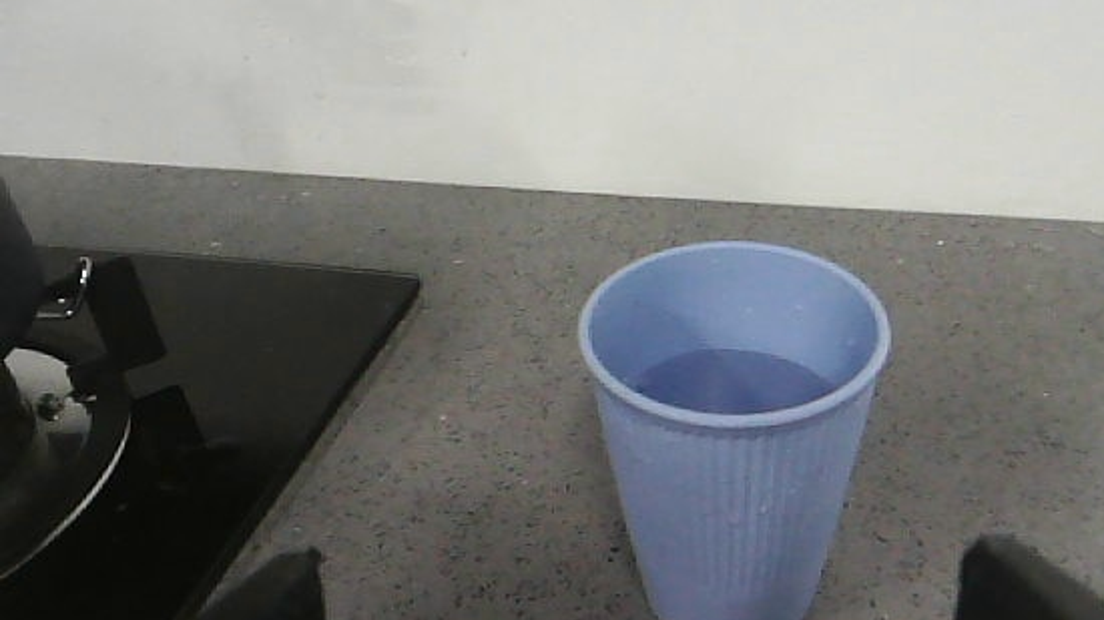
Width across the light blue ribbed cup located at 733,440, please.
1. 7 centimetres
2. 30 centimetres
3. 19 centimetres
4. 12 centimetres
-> 1
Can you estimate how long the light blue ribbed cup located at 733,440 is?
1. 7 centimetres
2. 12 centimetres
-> 2
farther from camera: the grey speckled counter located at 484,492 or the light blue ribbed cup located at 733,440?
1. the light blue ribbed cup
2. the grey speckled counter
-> 2
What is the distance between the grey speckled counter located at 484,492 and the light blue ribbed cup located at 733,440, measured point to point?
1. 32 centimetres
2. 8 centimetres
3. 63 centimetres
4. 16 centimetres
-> 4
